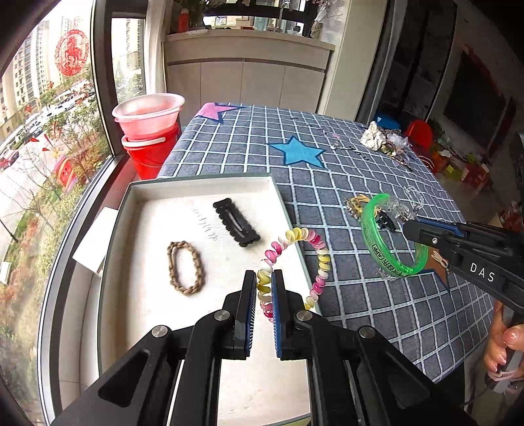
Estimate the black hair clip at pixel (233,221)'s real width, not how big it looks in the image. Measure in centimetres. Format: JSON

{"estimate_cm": 2.6}

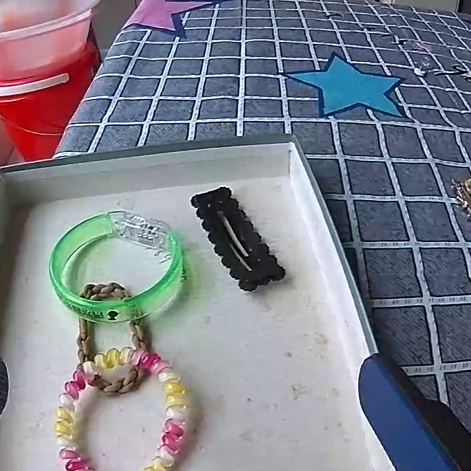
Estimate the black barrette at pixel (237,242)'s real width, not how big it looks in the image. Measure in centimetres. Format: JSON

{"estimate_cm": 2.9}

